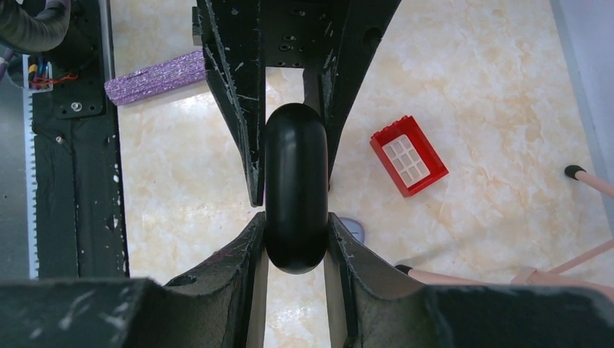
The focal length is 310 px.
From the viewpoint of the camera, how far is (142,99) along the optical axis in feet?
1.537

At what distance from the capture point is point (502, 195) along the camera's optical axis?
18.29 inches

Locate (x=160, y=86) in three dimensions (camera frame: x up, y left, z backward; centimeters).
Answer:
(12.9, 21.1, -44.7)

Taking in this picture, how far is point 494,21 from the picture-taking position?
0.500 m

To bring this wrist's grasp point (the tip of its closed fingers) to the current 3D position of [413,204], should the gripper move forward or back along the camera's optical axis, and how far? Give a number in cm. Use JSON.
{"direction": "forward", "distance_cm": 31.1}

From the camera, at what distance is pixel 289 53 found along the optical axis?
0.161 meters

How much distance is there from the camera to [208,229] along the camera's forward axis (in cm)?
44.7

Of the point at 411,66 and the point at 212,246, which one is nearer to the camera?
the point at 212,246

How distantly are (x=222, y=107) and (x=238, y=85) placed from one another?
0.145ft

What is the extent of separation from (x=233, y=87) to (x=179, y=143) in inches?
14.93

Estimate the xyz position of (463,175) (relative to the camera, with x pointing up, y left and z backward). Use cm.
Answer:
(0.2, -23.3, -46.7)

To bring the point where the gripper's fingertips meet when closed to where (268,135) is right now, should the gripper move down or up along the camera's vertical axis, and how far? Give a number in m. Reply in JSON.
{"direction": "up", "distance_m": 0.036}

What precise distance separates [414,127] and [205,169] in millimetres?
308

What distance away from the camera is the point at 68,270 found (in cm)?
42.9

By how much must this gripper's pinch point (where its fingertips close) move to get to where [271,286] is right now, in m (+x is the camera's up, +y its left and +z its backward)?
(-0.135, 0.047, -0.291)

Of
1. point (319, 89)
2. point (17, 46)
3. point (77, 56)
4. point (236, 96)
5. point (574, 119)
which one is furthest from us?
point (574, 119)

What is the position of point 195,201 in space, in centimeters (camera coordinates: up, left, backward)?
(-3.6, 16.2, -45.2)

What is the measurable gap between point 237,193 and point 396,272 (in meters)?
0.394

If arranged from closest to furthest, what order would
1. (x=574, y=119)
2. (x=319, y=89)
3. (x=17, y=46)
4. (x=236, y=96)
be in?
1. (x=236, y=96)
2. (x=319, y=89)
3. (x=17, y=46)
4. (x=574, y=119)

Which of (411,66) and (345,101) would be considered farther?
(411,66)

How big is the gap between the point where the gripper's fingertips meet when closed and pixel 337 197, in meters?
0.313

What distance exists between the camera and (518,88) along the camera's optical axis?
0.487 meters

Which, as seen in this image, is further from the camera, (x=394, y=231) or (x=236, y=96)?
(x=394, y=231)

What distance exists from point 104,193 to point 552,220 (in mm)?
660

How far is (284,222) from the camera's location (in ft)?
0.373

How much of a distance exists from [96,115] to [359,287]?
1.703ft

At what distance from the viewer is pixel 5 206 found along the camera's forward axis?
43.7 centimetres
